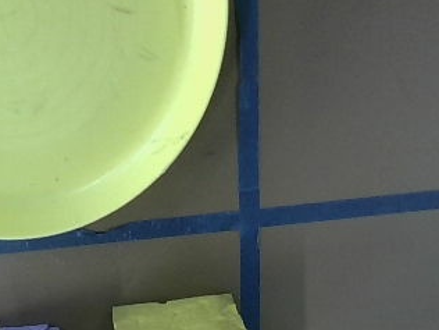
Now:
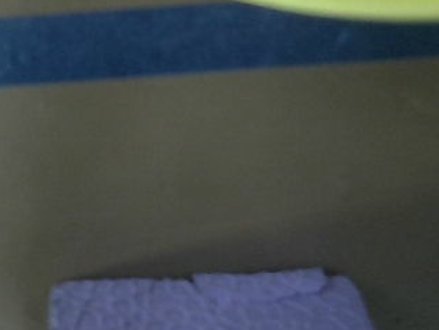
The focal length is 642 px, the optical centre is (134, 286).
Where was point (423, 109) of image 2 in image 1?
[62, 265]
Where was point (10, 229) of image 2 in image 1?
out of view
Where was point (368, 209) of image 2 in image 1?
[58, 301]
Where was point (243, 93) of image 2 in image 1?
[1, 262]
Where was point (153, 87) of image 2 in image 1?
out of view
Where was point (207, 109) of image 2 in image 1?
out of view
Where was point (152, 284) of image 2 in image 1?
out of view
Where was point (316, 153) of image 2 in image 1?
[31, 281]
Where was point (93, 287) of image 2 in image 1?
out of view
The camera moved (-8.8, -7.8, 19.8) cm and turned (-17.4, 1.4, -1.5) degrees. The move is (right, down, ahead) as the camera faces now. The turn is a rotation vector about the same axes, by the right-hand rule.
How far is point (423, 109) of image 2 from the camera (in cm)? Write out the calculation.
Match in image 1: (62, 265)
Lens distortion: small
Without the rotation = (62, 265) rotated by (17.4, -1.4, 1.5) degrees = (44, 59)
Disparity in x = 44 - 423 = -379 px
Pixels from centre = 44 - 134 = -90 px
Depth = (focal length * move right - pixels from centre * move ahead) / disparity = (642 * (-8.8) - (-90) * 19.8) / (-379) = (-5649.6 - (-1782)) / (-379) = -3867.6 / (-379) = 10.2 cm
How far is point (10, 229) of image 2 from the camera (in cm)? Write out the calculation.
Match in image 1: out of view, so can't triangulate
Estimated depth ≈ 11.4 cm
